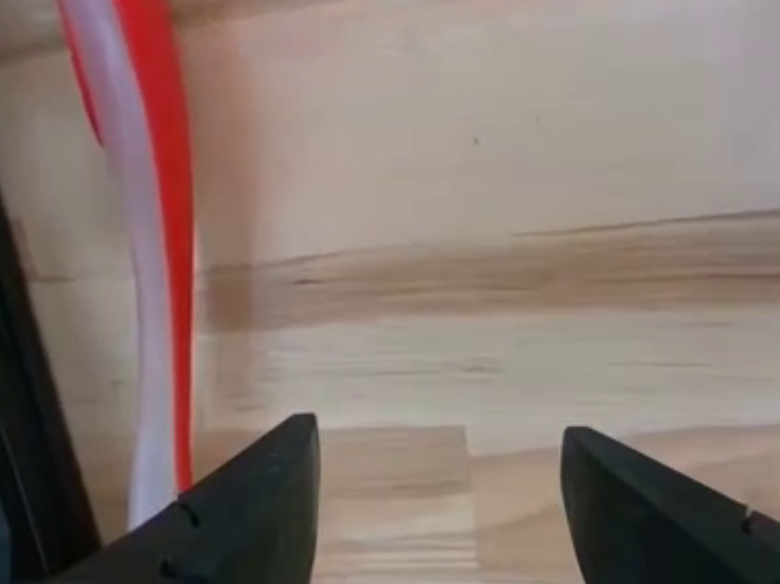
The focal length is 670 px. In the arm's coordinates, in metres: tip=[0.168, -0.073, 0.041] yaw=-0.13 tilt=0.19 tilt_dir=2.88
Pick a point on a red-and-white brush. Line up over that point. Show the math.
Red-and-white brush: at (152, 228)
Spot straight below the gripper: (475, 307)
Offset right in the image ≈ -0.080 m
Offset up in the image ≈ 0.025 m
Image right, in the arm's axes = (cos(yaw), sin(yaw)) = (cos(-0.13), sin(-0.13)) = (0.992, -0.130)
Image up, in the arm's axes = (-sin(yaw), cos(yaw)) = (0.130, 0.992)
Move = offset right × image right + offset up × image up = -0.080 × (0.992, -0.130) + 0.025 × (0.130, 0.992) = (-0.076, 0.035) m
Target = tip + move = (0.168, -0.073) + (-0.076, 0.035) = (0.092, -0.038) m
Distance to move = √((-0.076)² + 0.035²) = 0.084 m
Lined up already (within 0.02 m)? 0.084 ≥ 0.02, so no
